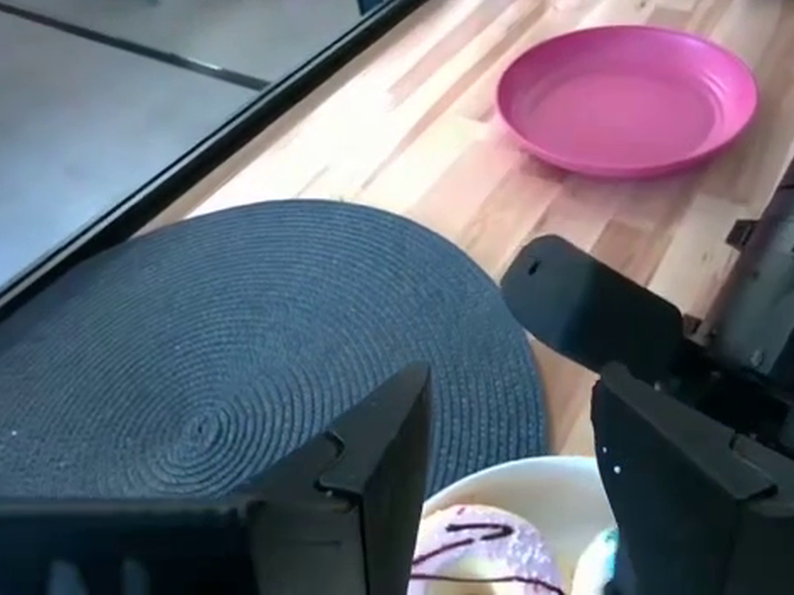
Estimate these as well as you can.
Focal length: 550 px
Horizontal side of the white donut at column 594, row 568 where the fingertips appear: left
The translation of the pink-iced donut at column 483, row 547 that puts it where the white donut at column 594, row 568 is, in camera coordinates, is 5 centimetres to the right, 1 centimetre down and 0 centimetres back.
